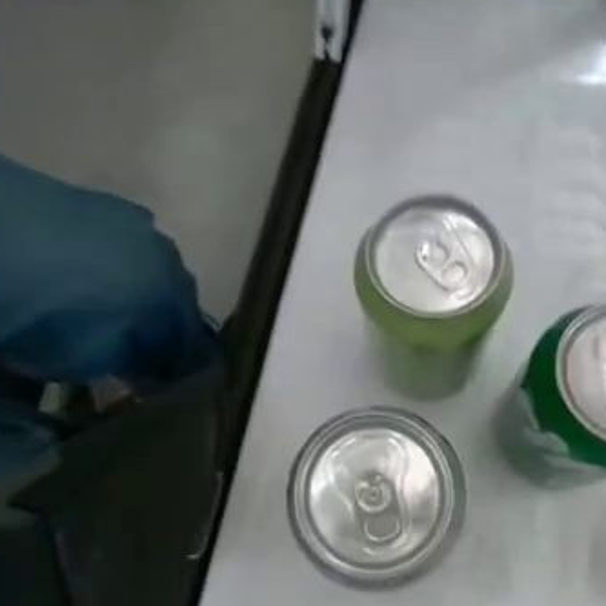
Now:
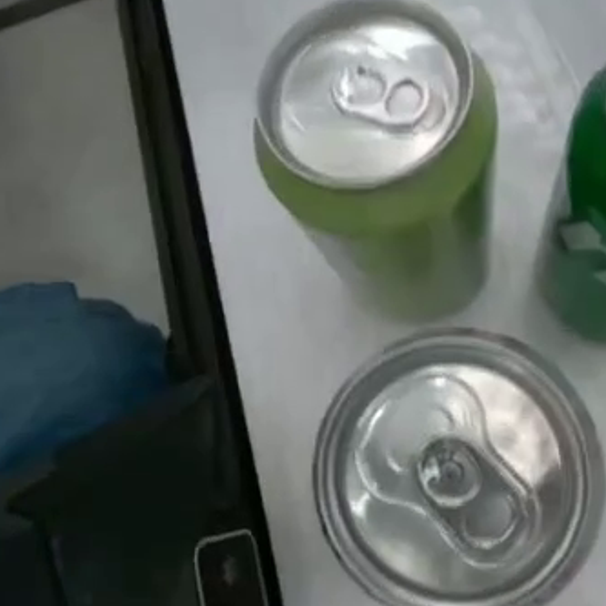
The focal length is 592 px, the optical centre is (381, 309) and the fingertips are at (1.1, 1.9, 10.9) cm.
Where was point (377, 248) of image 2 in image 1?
[400, 346]
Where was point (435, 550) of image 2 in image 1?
[345, 530]
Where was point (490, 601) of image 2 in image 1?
[364, 570]
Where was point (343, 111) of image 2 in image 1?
[417, 261]
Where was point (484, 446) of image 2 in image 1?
[398, 487]
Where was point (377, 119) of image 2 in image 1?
[434, 276]
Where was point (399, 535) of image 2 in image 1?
[330, 513]
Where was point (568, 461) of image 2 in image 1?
[439, 516]
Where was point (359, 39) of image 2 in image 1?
[447, 222]
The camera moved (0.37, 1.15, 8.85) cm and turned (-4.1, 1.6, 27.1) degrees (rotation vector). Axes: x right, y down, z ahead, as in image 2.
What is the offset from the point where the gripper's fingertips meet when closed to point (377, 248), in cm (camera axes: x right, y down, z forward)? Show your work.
Match in image 1: (400, 346)
Lens distortion: small
With the camera's turn undone = (400, 346) rotated by (4.1, -1.6, -27.1) degrees = (389, 296)
Parallax in y = 296 − 248 = 48 px
Pixels from centre = 296 − 309 = -13 px
Depth = (focal length × move down − pixels from centre × move ahead) ÷ parallax = (592 × 1.15 − (-13) × 8.85) ÷ 48 = (680.8 − (-115.05)) ÷ 48 = 795.85 ÷ 48 = 16.6 cm
Right of the camera = (x − centre x) × depth ÷ focal length = (377 − 381) × 16.6 ÷ 592 = -0.1 cm
Down from the camera = (y − centre y) × depth ÷ focal length = (248 − 309) × 16.6 ÷ 592 = -1.7 cm
Offset = (right, down, depth) − fingertips = (-0.1, -1.7, 16.6) − (1.1, 1.9, 10.9) = (-1.2, -3.6, 5.7) cm
Would closing now pinch that exact spot? no
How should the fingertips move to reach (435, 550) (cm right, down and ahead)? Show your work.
Match in image 1: (345, 530)
Lens distortion: small
With the camera's turn undone = (345, 530) rotated by (4.1, -1.6, -27.1) degrees = (423, 480)
Parallax in y = 480 − 550 = -70 px
Pixels from centre = 480 − 309 = 171 px
Depth = (focal length × move down − pixels from centre × move ahead) ÷ parallax = (592 × 1.15 − 171 × 8.85) ÷ (-70) = (680.8 − 1513.35) ÷ (-70) = -832.55 ÷ (-70) = 11.9 cm
Right of the camera = (x − centre x) × depth ÷ focal length = (435 − 381) × 11.9 ÷ 592 = 1.1 cm
Down from the camera = (y − centre y) × depth ÷ focal length = (550 − 309) × 11.9 ÷ 592 = 4.8 cm
Offset = (right, down, depth) − fingertips = (1.1, 4.8, 11.9) − (1.1, 1.9, 10.9) = (0.0, 2.9, 1.0) cm
Would closing now pinch that exact spot? no
